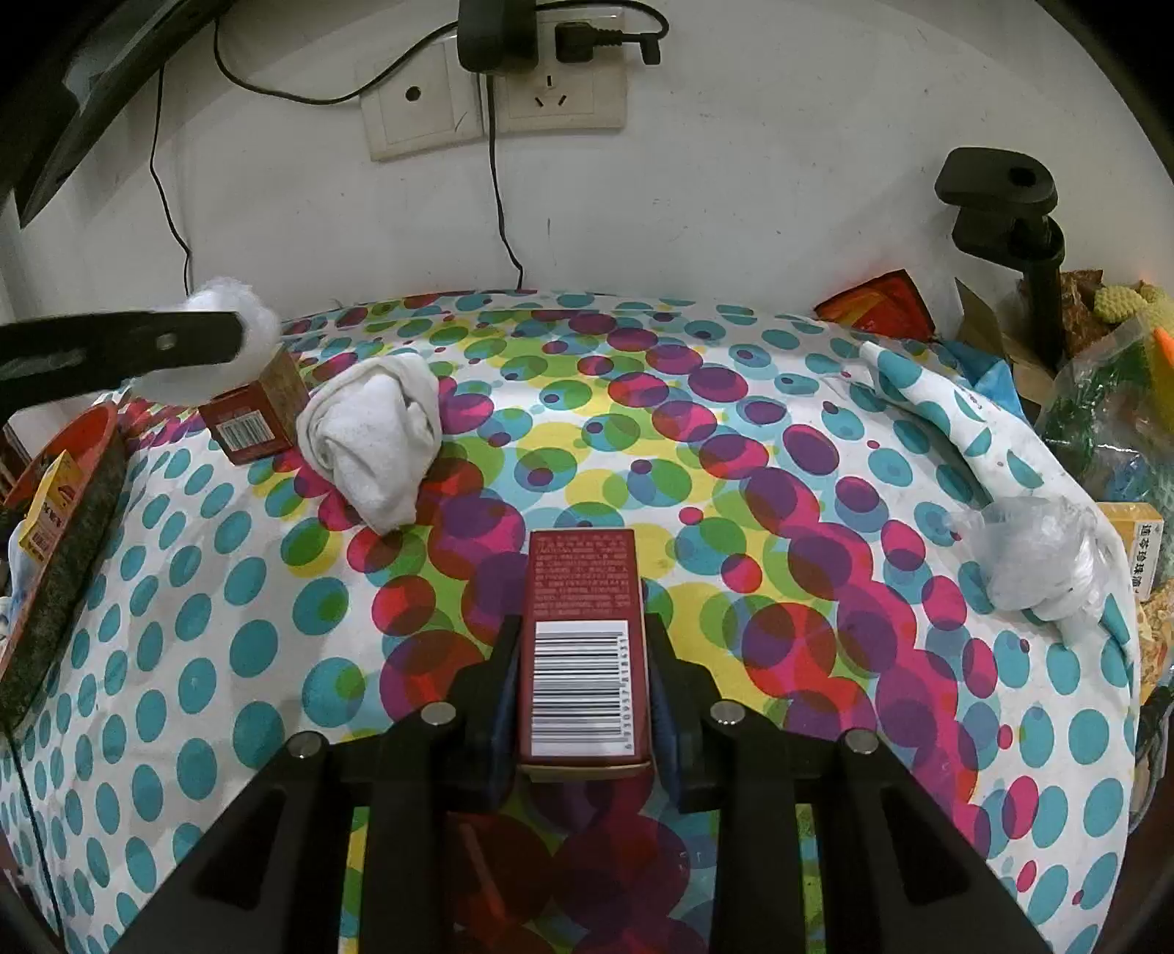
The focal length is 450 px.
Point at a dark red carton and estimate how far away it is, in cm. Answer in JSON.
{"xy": [584, 646], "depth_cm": 9.7}
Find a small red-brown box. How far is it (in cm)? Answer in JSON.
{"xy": [254, 419], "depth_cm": 17.7}
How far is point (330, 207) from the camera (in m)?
0.245
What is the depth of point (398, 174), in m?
0.226
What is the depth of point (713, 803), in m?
0.065
